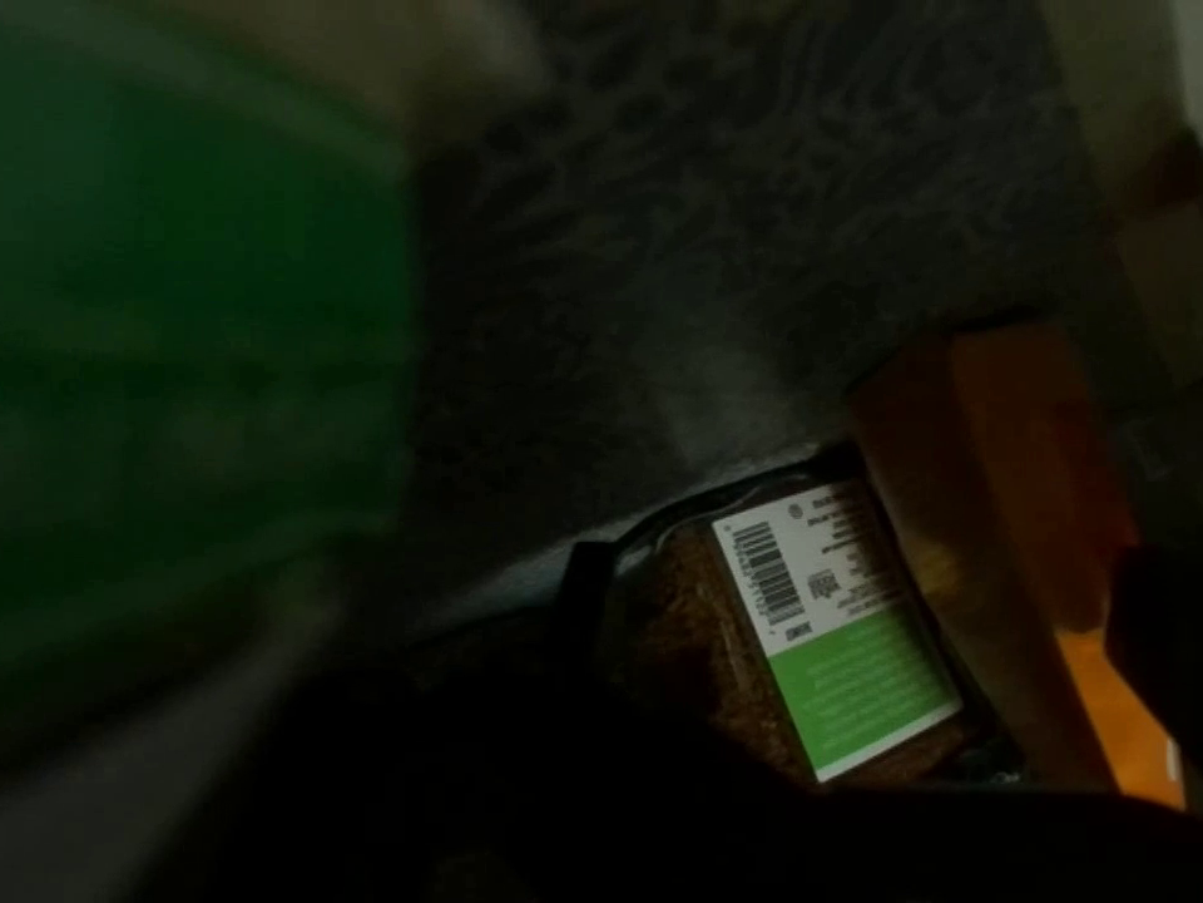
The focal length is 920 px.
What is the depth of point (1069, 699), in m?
0.163
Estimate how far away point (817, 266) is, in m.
0.121
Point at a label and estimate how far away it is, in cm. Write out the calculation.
Location: (823, 591)
Edge pixels: (785, 498), (891, 747)
Apparent size = √((891 - 785)² + (747 - 498)²) = 271 px
True size ≈ 6.8 cm
Distance from the camera = focal length × true size / apparent size = 920 × 6.8 / 271 = 23.1 cm
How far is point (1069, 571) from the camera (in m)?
0.164
